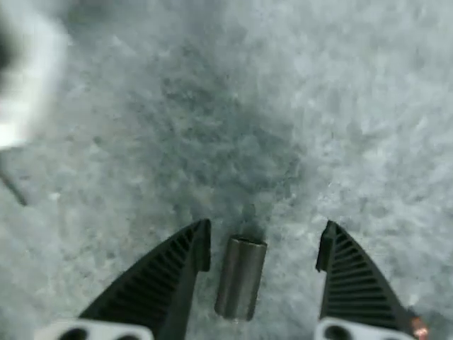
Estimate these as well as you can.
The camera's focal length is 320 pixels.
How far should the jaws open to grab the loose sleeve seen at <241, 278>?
About 1.8 cm, judging by the image.
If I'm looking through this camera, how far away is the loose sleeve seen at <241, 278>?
Somewhere near 13.9 cm.
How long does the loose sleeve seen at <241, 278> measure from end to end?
Somewhere around 3.5 cm.
